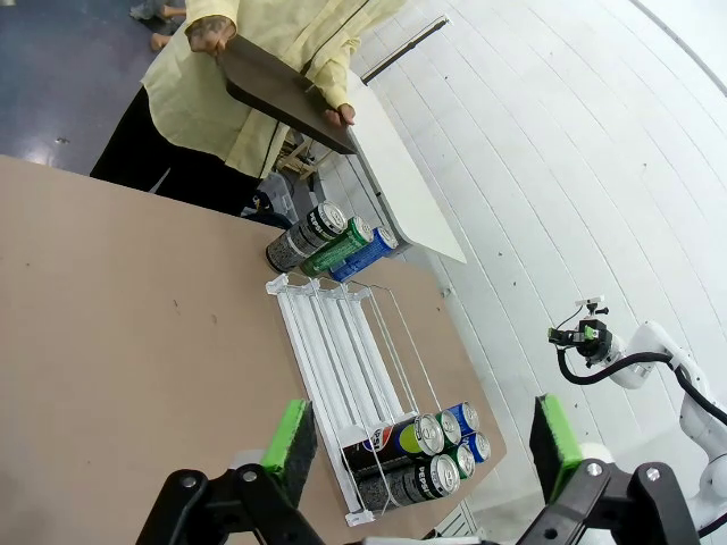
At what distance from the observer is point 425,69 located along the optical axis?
99.26 inches

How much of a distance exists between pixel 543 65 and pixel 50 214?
2.503 metres

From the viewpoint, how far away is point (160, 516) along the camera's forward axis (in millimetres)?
75

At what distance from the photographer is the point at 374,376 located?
71.4cm

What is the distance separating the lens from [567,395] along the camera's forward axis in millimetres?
1710

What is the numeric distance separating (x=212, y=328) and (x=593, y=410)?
1.764 m

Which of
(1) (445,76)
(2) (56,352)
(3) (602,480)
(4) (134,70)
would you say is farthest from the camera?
(1) (445,76)

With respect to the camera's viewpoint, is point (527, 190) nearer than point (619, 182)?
No

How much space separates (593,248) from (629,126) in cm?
71.2

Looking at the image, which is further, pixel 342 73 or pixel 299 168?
pixel 299 168

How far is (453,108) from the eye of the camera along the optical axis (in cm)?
234.5

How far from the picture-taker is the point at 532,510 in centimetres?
168.8

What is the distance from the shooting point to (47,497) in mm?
242

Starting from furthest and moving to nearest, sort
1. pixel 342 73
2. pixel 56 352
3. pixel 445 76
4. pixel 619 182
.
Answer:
pixel 445 76, pixel 619 182, pixel 342 73, pixel 56 352

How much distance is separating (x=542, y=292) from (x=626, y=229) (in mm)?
524

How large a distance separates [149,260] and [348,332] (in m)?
0.367

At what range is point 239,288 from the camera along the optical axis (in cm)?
57.4

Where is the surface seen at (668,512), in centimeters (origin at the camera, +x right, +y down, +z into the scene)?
(7.0, 5.4, 6.3)

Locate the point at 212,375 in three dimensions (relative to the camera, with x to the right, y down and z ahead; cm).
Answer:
(-18.0, 11.8, 46.5)

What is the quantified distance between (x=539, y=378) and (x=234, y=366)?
1697 millimetres

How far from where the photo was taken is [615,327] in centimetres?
162.8

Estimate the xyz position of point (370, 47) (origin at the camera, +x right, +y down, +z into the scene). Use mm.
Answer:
(68, -1779, 2845)

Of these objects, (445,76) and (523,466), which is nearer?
(523,466)
